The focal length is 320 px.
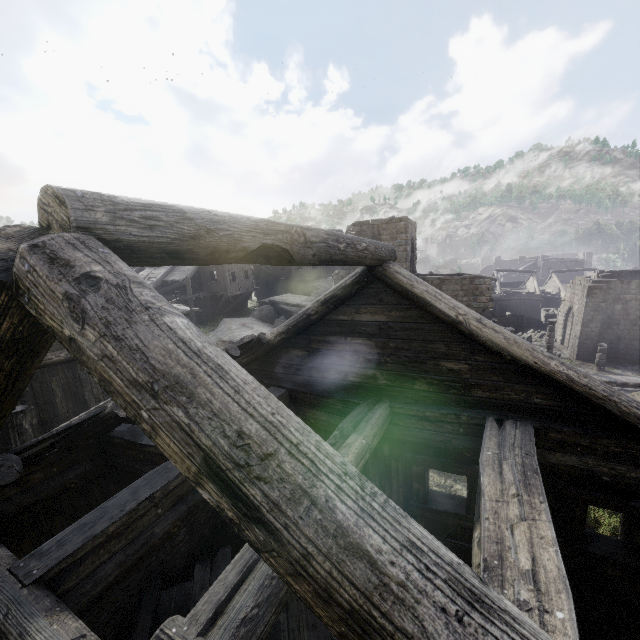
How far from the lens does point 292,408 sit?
6.73 metres

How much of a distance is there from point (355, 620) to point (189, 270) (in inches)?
1180

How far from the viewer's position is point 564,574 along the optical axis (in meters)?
2.64

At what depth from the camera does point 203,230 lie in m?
2.31

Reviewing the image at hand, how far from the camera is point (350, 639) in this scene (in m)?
0.96

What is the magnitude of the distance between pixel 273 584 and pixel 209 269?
28.7 meters

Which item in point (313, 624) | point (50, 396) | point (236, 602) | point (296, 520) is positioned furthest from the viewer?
point (50, 396)

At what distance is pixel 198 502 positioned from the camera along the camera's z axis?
14.9ft

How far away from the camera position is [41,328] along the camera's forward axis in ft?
6.04

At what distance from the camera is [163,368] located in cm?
121

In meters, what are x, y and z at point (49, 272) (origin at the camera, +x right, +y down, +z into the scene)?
(-1.16, -0.20, 1.38)

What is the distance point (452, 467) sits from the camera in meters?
5.60

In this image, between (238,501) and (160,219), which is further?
(160,219)

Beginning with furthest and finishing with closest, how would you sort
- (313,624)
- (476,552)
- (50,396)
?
(50,396) → (313,624) → (476,552)

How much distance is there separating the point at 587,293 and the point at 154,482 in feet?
109

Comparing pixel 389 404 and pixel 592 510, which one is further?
pixel 592 510

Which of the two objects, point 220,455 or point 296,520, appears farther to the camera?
point 220,455

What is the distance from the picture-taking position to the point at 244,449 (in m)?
1.09

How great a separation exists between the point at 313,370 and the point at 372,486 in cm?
543

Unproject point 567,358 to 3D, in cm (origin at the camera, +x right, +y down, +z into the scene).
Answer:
(2172, 338, 2808)

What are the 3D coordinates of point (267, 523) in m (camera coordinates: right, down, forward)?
(-0.17, 0.66, 1.03)

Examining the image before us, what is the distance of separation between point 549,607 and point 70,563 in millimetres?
4330

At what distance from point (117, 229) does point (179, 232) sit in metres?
0.40
